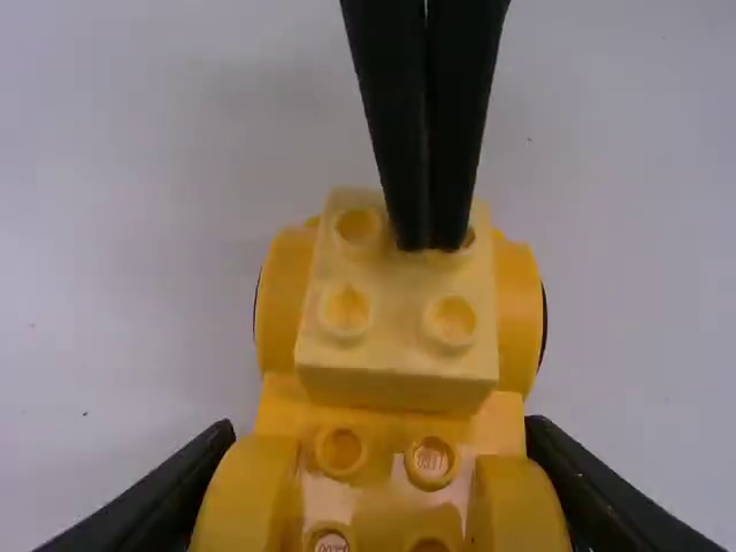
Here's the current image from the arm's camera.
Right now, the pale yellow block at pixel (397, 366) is 1.4 in from the gripper tips.
